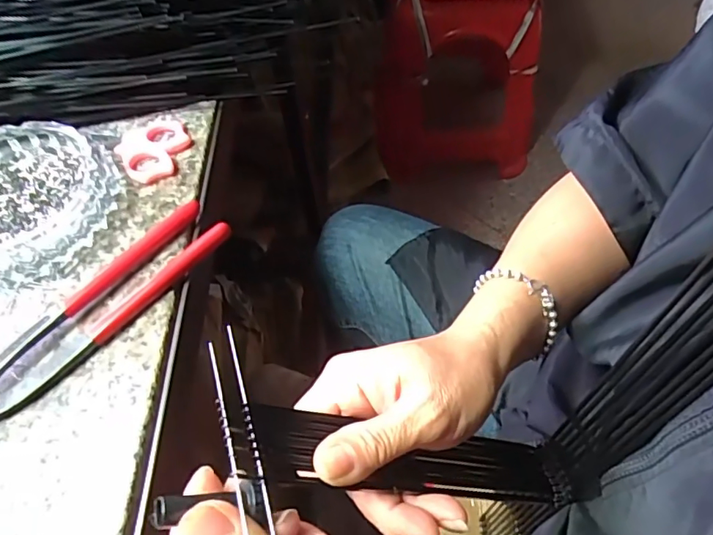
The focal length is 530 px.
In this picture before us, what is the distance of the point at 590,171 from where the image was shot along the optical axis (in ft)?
1.019

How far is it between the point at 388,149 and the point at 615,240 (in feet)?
3.605

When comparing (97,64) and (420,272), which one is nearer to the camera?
(97,64)

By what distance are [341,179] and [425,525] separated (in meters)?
1.203

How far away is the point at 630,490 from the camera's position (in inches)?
9.68

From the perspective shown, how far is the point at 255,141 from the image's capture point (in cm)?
103.6

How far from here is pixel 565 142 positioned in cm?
33.6

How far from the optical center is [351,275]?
21.02 inches

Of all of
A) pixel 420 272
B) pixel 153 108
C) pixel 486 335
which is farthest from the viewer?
pixel 420 272

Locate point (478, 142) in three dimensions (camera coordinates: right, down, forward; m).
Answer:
(0.304, -0.308, 1.327)

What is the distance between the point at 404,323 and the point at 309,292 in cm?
63.3

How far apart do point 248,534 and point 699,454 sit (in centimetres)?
16.9

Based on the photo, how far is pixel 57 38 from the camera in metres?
0.390

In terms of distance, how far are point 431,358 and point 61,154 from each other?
0.316 metres

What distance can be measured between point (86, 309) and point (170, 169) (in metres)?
0.120

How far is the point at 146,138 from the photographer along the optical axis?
409 millimetres

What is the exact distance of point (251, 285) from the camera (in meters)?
1.157

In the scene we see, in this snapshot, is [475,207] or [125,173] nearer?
[125,173]

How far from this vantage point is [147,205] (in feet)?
1.248

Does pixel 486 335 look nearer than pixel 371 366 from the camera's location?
No

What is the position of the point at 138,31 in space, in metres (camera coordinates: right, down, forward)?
(-0.162, -0.174, 0.404)

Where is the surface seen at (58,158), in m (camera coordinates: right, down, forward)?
(-0.216, -0.078, 0.390)

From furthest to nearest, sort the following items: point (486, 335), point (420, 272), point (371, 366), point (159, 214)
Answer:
point (420, 272) > point (159, 214) > point (486, 335) > point (371, 366)
